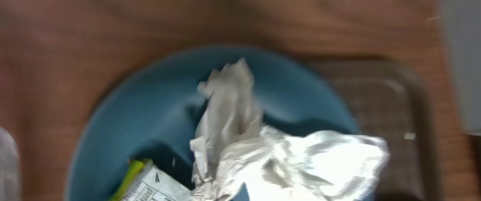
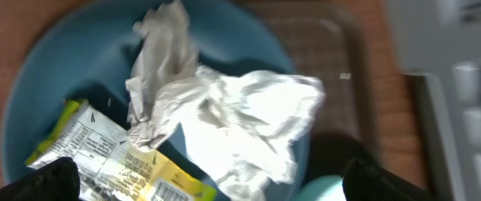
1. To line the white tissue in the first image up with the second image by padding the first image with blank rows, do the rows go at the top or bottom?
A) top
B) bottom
B) bottom
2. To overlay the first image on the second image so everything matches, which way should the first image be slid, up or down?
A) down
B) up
B) up
